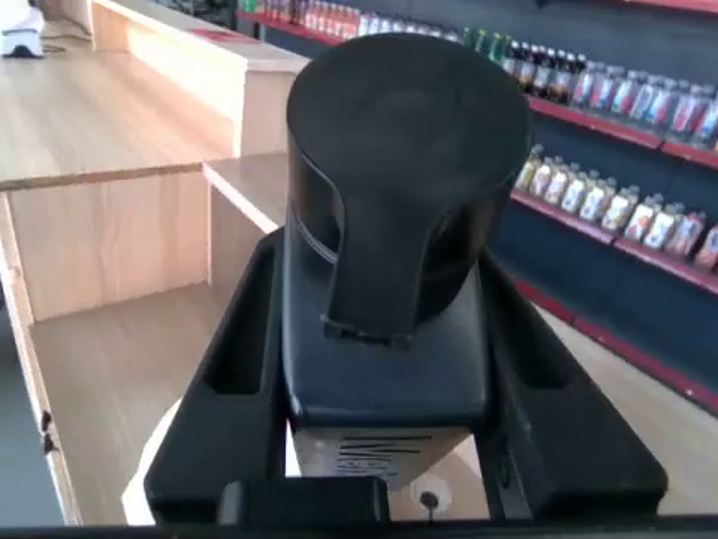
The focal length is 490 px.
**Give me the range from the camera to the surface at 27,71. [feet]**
roughly 3.9 ft

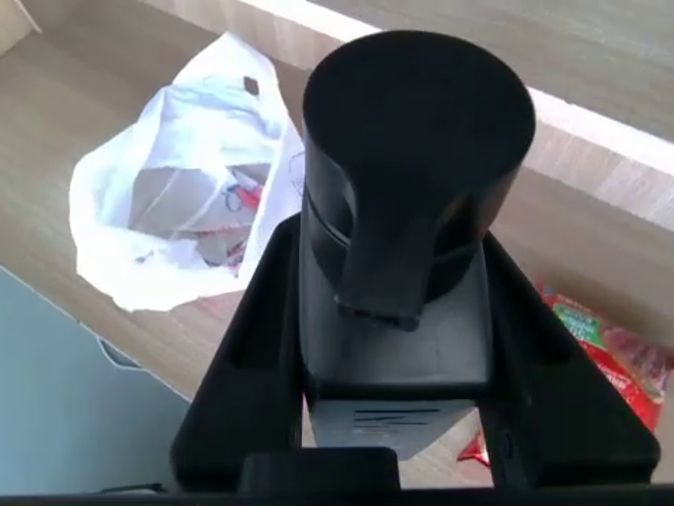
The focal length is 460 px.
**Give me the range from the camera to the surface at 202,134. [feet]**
roughly 2.0 ft

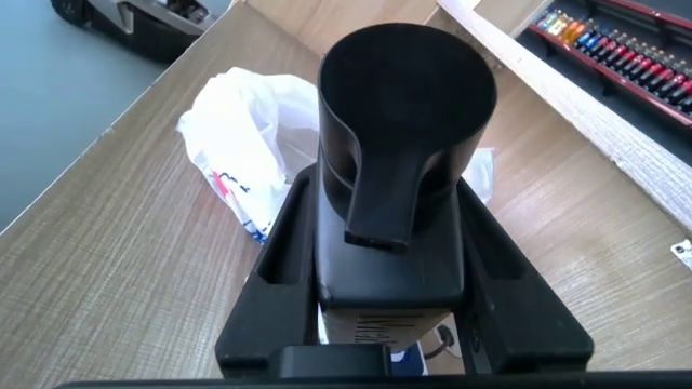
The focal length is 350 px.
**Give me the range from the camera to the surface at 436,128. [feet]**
roughly 0.2 ft

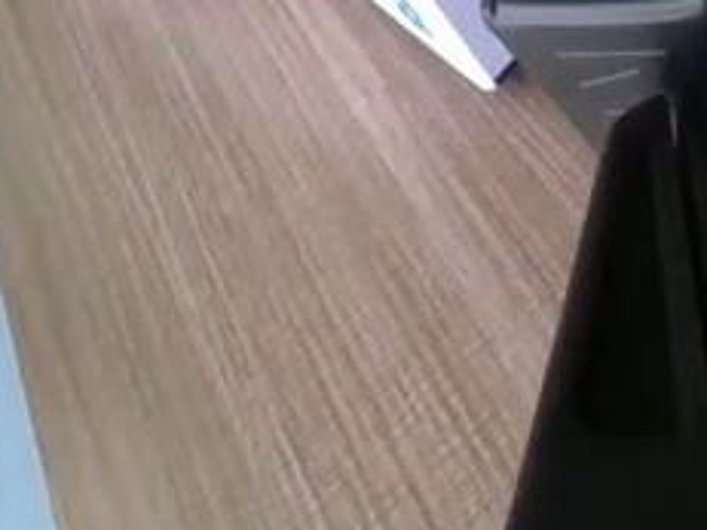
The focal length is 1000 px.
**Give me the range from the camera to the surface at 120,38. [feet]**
roughly 1.2 ft

